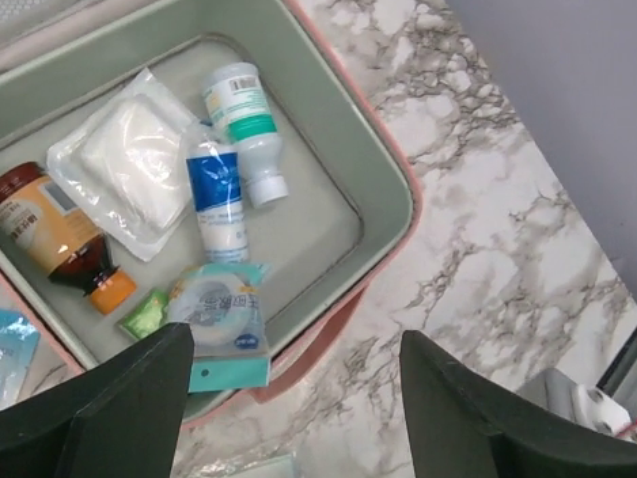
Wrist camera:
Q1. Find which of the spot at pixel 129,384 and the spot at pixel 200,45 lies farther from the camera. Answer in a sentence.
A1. Of the spot at pixel 129,384 and the spot at pixel 200,45, the one sitting further away is the spot at pixel 200,45.

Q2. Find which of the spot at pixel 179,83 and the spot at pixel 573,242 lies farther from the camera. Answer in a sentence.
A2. Of the spot at pixel 179,83 and the spot at pixel 573,242, the one sitting further away is the spot at pixel 573,242.

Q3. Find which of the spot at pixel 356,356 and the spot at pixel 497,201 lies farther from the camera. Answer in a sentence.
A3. Of the spot at pixel 356,356 and the spot at pixel 497,201, the one sitting further away is the spot at pixel 497,201.

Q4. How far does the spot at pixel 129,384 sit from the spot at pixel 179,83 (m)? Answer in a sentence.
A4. The spot at pixel 129,384 lies at a distance from the spot at pixel 179,83 of about 0.358 meters.

